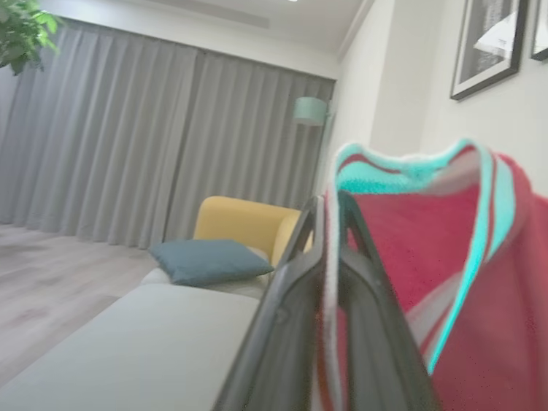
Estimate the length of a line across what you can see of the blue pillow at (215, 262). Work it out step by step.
Real size ≈ 47.5 cm
Endpoints: (159, 264), (266, 261)
Apparent size = √((266 − 159)² + (264 − 261)²) = 107 px
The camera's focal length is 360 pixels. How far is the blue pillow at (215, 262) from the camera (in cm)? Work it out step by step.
Distance from the camera = focal length × real size / apparent size = 360 × 47.5 / 107 = 159.8 cm
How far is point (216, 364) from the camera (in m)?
0.898
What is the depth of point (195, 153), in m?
3.599
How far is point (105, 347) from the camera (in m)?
0.875
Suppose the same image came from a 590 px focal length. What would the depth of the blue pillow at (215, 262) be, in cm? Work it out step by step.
Distance from the camera = focal length × real size / apparent size = 590 × 47.5 / 107 = 261.9 cm
